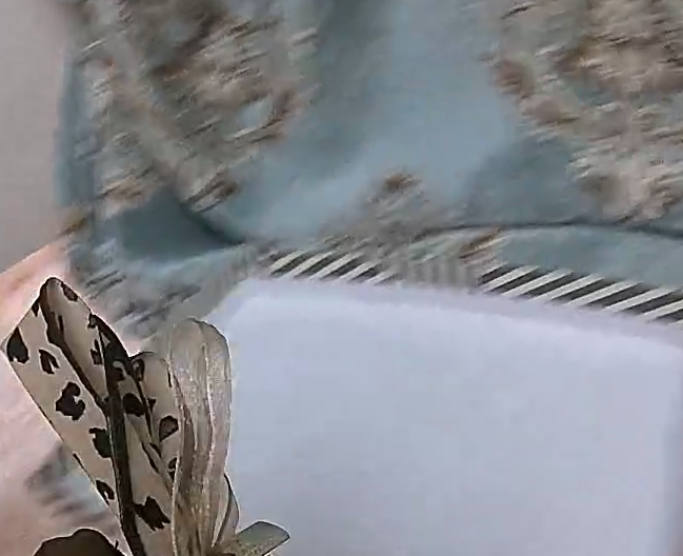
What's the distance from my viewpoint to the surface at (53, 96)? 23.0 inches
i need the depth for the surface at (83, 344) 4.9 inches
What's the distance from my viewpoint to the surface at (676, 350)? 13.3 inches
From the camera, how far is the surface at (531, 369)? 13.9 inches
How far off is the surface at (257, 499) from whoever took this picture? 12.3 inches
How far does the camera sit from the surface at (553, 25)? 15.9 inches
